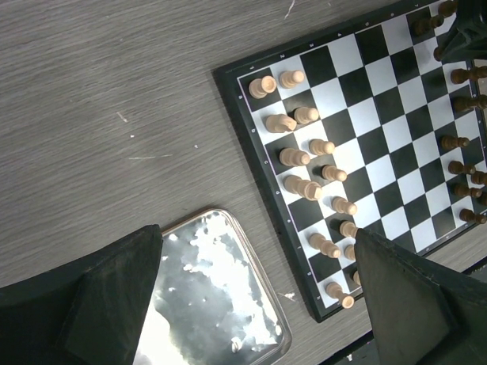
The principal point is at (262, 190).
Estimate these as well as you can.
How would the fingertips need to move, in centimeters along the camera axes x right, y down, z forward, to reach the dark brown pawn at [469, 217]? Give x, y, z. (25.0, 1.4, 25.7)
